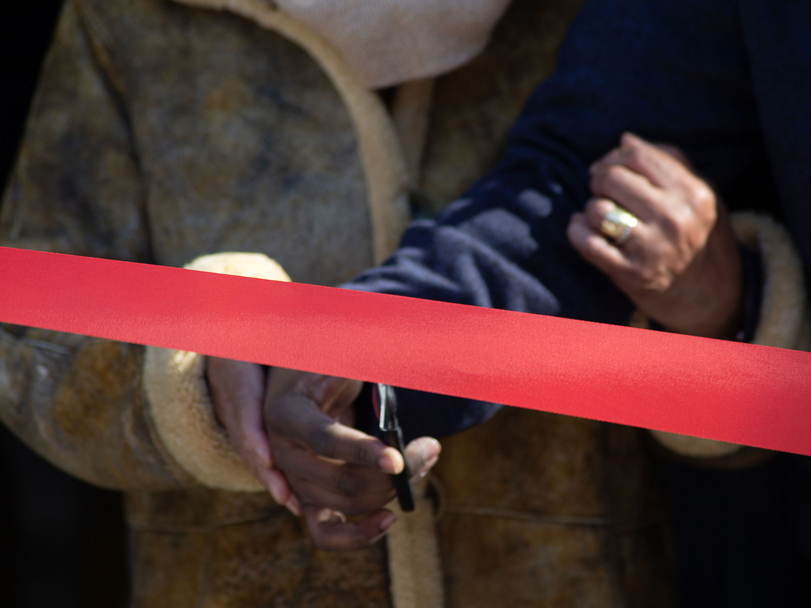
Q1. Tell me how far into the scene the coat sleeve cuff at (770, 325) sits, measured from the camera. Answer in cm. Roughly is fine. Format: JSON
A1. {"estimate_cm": 56}

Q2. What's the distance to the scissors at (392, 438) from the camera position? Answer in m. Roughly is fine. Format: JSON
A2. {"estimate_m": 0.46}

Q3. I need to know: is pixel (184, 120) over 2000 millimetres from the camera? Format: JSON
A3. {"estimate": false}

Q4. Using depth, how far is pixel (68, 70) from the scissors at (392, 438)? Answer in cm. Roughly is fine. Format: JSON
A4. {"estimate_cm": 42}

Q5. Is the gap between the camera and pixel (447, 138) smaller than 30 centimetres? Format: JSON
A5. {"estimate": false}

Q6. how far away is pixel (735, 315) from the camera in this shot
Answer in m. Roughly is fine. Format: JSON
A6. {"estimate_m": 0.59}

